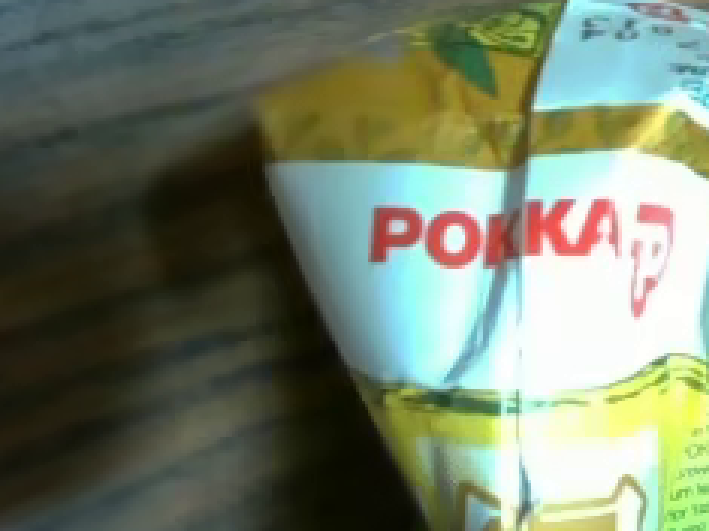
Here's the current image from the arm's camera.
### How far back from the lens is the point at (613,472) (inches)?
2.9 in.

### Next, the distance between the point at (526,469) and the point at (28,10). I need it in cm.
About 7.1 cm.

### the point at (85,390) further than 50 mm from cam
Yes

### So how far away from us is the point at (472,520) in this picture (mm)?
Estimated at 73 mm.

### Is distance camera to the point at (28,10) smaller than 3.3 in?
No

